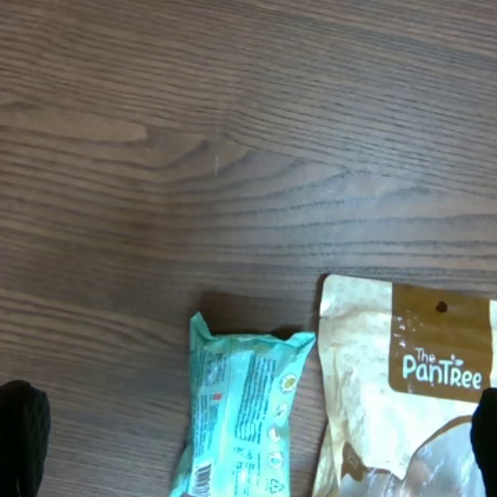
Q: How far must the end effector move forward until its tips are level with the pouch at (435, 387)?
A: 13.6 cm
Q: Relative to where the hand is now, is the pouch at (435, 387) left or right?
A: right
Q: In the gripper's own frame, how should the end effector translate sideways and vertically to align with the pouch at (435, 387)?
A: 10.8 cm to the right, 12.1 cm down
